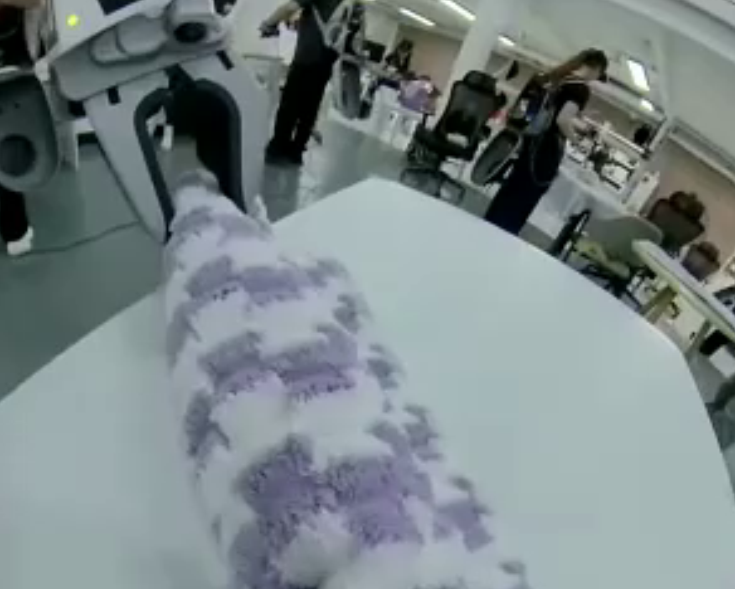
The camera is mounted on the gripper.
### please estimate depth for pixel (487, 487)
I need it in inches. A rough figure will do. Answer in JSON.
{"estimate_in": 11}

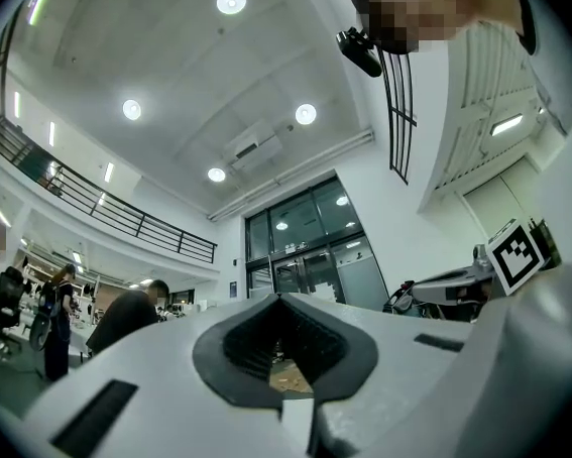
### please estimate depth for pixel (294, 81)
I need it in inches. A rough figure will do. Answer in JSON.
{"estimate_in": 133}

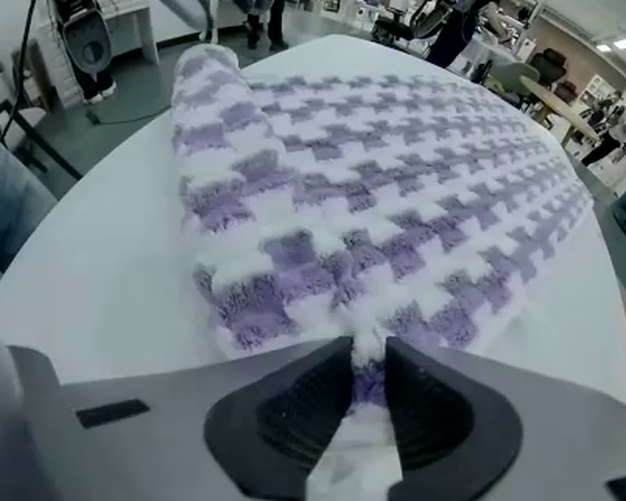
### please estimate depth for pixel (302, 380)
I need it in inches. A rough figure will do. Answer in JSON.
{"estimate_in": 3}

